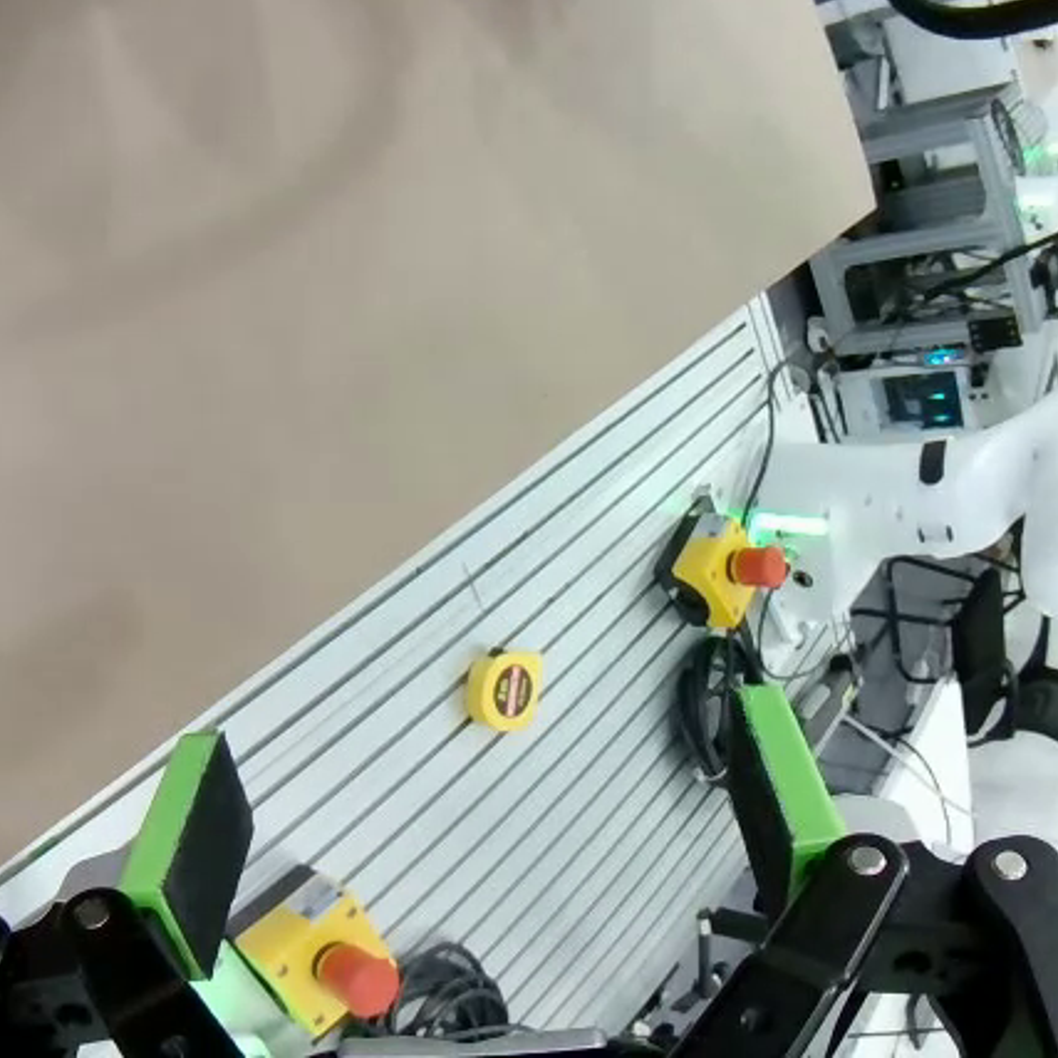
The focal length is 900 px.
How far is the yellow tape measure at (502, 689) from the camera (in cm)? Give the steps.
Real size ~ 6.1 cm
Endpoints: (502, 650), (502, 732)
Size in the image = 732 - 650 = 82 px
Distance from the camera = focal length * real size / size in the image = 900 * 6.1 / 82 = 67.0 cm
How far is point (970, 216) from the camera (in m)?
2.381
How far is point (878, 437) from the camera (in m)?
2.815
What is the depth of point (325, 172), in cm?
40.9
